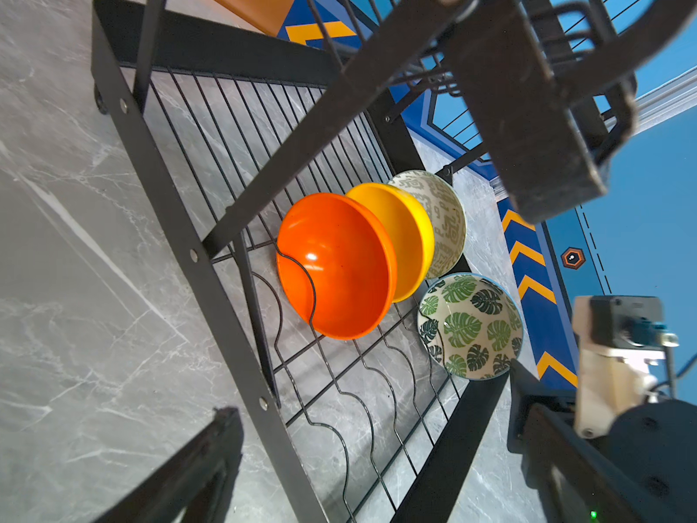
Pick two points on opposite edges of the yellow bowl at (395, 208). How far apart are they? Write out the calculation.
Actual span ~ 9.0 cm
Edges: (377, 183), (421, 281)
Apparent span = sqrt((421 - 377)**2 + (281 - 183)**2) = 107 px
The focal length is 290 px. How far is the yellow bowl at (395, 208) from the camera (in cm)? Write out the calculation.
Distance = focal length * actual span / apparent span = 290 * 9.0 / 107 = 24.4 cm
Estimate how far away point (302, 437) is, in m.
0.246
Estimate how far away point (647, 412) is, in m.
0.137
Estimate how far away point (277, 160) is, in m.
0.113
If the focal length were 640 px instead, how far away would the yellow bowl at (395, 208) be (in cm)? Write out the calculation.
Distance = focal length * actual span / apparent span = 640 * 9.0 / 107 = 53.8 cm
